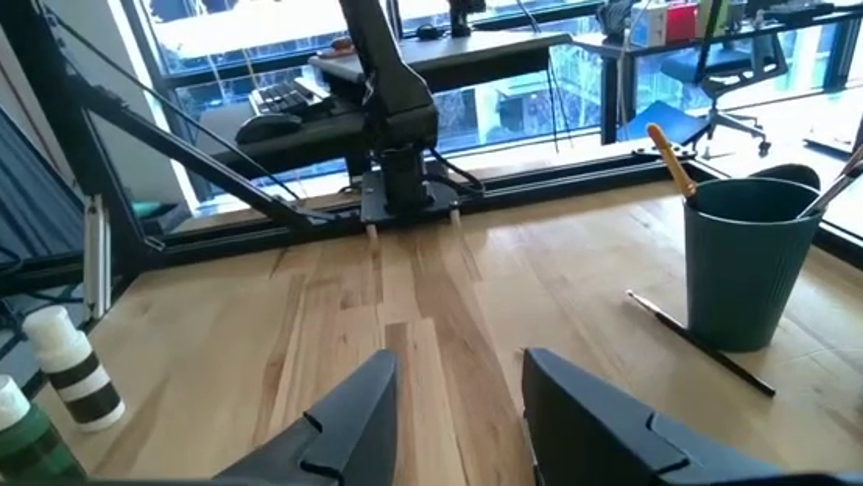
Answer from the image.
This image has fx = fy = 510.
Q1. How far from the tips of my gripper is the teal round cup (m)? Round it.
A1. 0.28 m.

